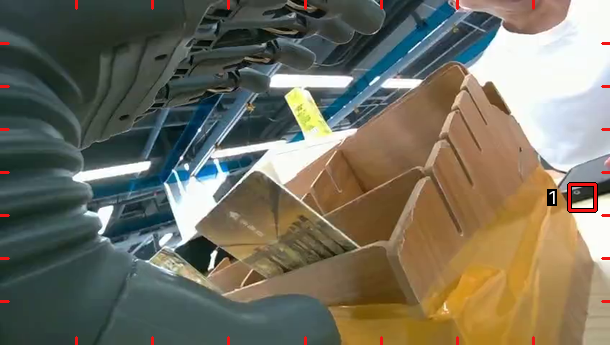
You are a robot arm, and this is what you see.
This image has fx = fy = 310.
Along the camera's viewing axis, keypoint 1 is 30.6 centimetres out.
